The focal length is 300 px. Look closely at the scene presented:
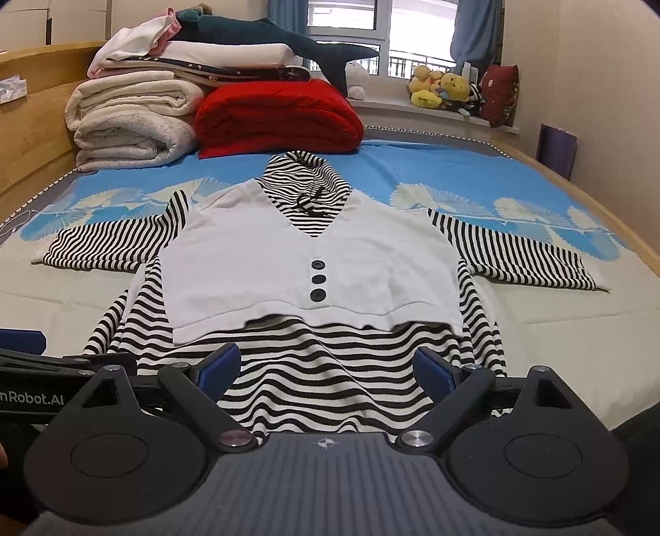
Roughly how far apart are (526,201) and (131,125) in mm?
1341

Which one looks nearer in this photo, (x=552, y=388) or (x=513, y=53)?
(x=552, y=388)

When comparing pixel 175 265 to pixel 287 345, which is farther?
pixel 175 265

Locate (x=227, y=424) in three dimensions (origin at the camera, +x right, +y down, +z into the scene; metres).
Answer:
(-0.022, 0.033, 0.061)

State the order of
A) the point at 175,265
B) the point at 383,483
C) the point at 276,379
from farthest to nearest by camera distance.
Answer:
1. the point at 175,265
2. the point at 276,379
3. the point at 383,483

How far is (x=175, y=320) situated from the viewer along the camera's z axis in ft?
1.18

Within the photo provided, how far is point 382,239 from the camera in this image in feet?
1.77

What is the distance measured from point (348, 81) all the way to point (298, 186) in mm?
1009

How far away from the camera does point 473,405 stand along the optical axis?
0.225ft

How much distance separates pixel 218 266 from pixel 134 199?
0.45 m

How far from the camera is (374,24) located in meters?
1.74

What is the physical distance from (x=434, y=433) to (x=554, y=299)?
0.52 m

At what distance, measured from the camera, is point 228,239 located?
1.695 ft

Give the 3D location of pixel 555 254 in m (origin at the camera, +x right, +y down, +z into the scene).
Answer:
(0.488, -0.048, 0.522)

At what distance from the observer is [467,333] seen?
339mm

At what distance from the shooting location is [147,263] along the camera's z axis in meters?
0.44

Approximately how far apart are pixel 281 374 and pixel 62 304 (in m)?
0.40

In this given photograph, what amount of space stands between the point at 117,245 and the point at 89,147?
0.79 m

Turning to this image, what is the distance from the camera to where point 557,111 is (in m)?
1.16

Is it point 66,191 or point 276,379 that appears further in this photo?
point 66,191

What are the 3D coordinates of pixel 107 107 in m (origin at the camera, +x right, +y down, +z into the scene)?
(-0.821, -0.640, 0.817)

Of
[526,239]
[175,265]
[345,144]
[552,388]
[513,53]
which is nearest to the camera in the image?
[552,388]

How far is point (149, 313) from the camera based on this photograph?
352mm
